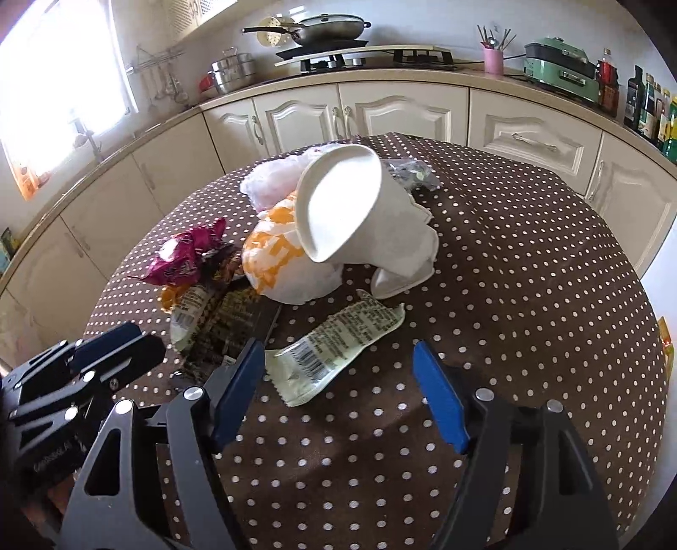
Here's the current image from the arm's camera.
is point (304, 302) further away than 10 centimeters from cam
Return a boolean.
true
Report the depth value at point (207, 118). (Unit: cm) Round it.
104 centimeters
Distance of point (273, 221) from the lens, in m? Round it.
0.15 meters
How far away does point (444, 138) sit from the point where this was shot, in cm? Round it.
64 centimeters
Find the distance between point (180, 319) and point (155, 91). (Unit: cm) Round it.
190 centimeters
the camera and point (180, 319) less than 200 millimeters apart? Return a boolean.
true
